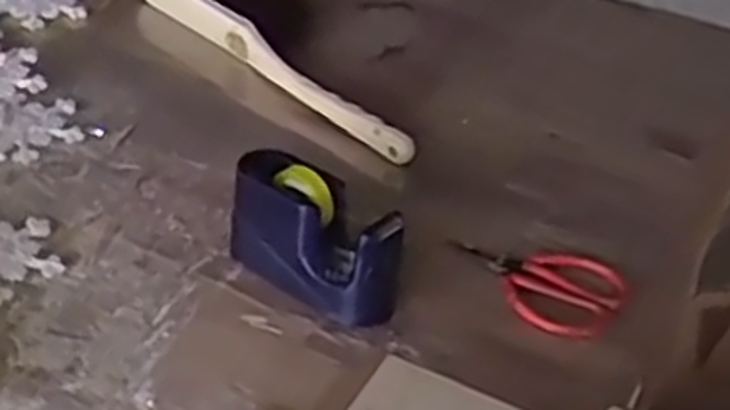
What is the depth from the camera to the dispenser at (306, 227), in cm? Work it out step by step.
Edge pixels: (234, 192), (398, 284)
Actual size across the view ≈ 12.7 cm
Size in the image = √((398 − 234)² + (284 − 192)²) = 188 px
Focal length ≈ 1010 px
Distance from the camera = focal length × actual size / size in the image = 1010 × 12.7 / 188 = 68.2 cm
